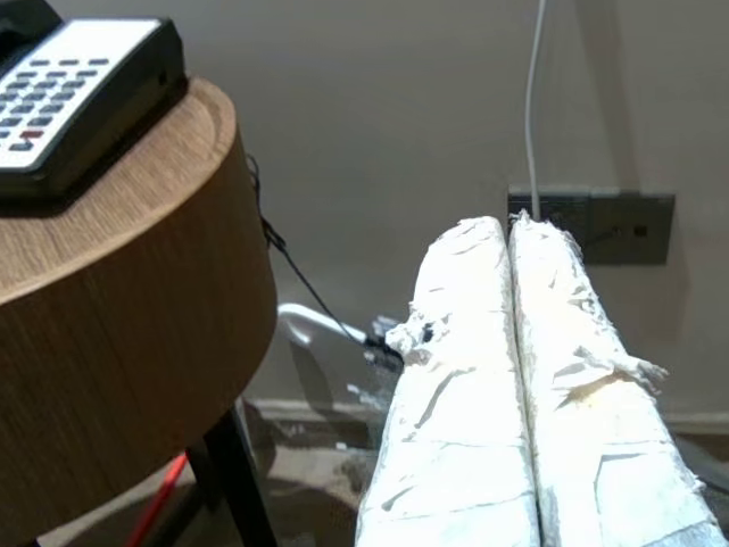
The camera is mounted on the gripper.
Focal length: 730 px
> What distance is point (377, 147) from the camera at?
0.770 m or so.
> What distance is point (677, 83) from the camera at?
0.669 m or so.
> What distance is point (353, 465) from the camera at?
1.034 m or so.
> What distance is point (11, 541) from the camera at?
0.440 m or so.
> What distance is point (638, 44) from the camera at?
0.655 m or so.
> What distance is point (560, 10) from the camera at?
0.651 m or so.
